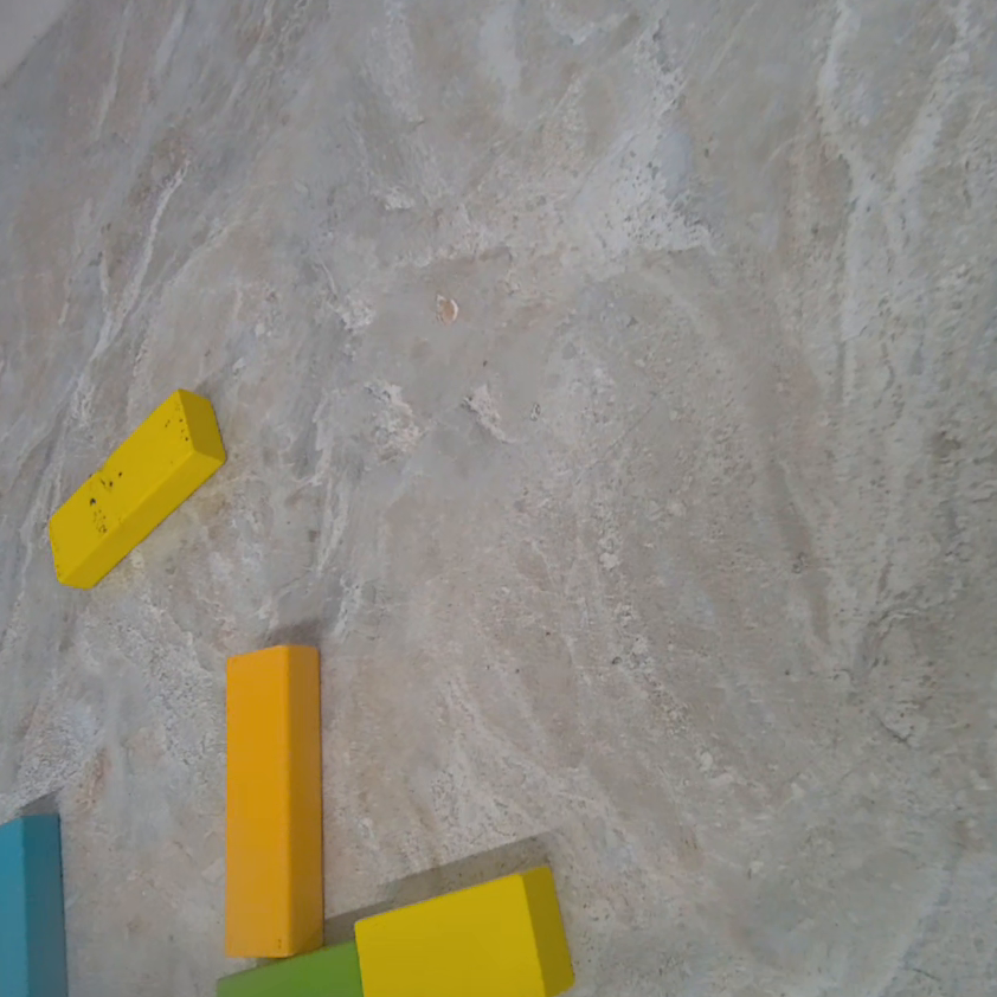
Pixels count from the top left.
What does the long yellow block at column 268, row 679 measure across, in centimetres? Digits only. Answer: 3.1
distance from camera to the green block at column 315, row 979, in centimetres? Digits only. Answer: 23.6
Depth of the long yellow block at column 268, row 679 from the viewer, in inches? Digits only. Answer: 10.4
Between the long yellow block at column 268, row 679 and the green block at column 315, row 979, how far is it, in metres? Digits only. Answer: 0.088
